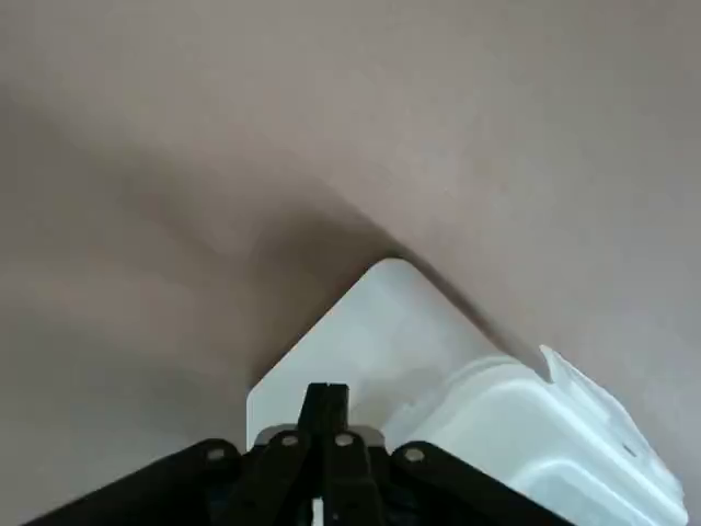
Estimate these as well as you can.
- Which would the camera see as farther away: point column 245, row 59 or point column 629, row 241?
- Point column 629, row 241
- What's the camera's distance to point column 285, row 278? Give it in centimetres.
- 23.0 cm
- Which is closer to the camera if you compare point column 236, row 488 and point column 417, row 135?
- Point column 236, row 488
